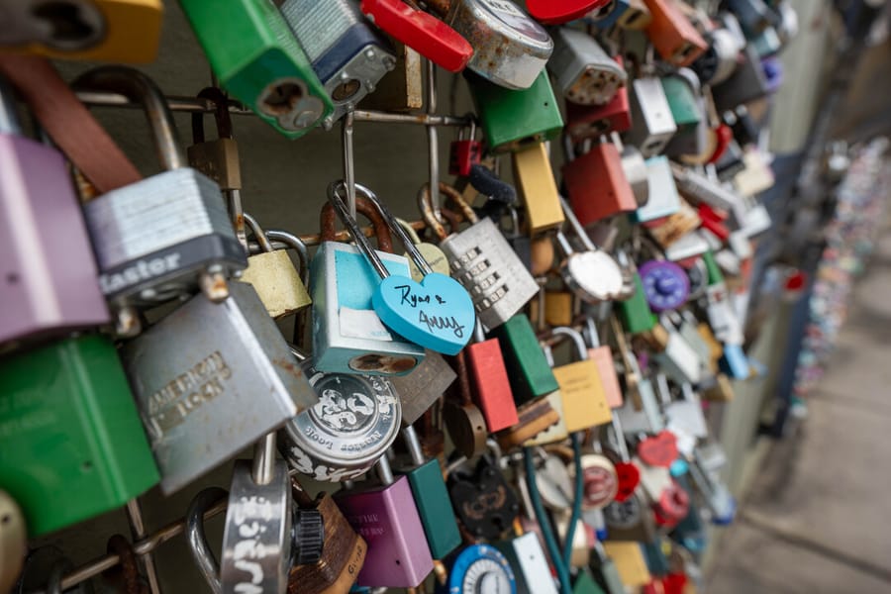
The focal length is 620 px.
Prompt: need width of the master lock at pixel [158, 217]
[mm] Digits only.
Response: 37

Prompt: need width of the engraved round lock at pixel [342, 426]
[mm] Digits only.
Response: 47

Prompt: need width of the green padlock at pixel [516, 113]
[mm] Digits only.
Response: 41

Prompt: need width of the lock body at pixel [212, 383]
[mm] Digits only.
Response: 49

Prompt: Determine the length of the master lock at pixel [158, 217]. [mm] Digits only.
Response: 64

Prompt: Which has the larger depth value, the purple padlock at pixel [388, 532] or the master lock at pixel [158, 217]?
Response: purple padlock

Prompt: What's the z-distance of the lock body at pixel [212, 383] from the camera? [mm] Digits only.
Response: 185

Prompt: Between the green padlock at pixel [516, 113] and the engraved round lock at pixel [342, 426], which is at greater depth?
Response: green padlock

